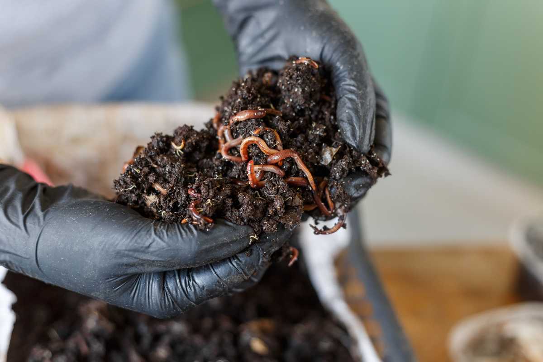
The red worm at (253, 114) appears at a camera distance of 37 centimetres.
